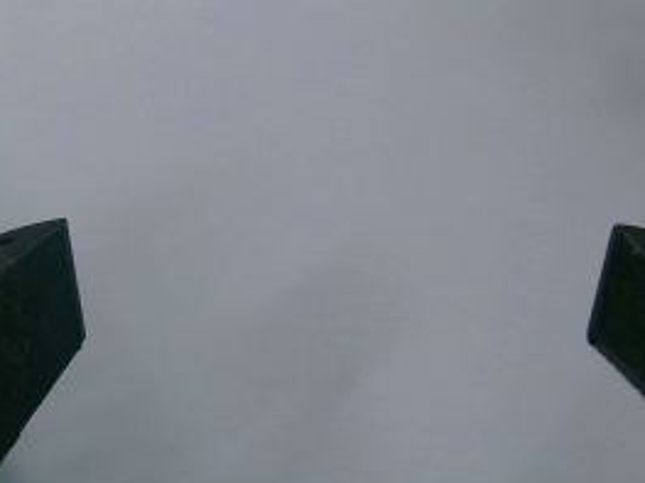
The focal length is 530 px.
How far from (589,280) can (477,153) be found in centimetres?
8.2

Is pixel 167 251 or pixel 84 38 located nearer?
pixel 167 251

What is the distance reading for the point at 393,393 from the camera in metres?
0.199

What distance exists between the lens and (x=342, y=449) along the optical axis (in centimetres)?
18.5

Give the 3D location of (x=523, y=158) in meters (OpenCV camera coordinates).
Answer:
(0.102, -0.042, 0.276)

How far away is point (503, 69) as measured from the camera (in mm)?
314

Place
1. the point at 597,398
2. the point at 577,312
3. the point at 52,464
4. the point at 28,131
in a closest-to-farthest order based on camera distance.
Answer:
1. the point at 52,464
2. the point at 597,398
3. the point at 577,312
4. the point at 28,131

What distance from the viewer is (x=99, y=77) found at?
27.5cm

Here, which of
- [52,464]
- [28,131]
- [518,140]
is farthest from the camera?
[518,140]

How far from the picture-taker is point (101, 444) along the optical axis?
0.577 feet

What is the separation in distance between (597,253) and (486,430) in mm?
105

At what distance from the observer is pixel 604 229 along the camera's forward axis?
256mm

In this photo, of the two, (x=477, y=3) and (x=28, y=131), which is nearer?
(x=28, y=131)

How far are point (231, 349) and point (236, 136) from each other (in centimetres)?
11.2

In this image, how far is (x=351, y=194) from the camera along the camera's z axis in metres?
0.250

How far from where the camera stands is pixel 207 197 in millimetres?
240

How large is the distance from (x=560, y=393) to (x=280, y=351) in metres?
0.109

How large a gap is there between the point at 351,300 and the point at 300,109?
113mm

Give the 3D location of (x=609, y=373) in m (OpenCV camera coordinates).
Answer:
(0.115, 0.053, 0.215)

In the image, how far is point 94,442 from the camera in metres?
0.176

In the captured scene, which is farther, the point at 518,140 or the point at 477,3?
the point at 477,3

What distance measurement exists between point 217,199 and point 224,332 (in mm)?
65

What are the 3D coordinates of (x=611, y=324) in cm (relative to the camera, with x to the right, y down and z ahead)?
(4.5, 1.3, 8.5)
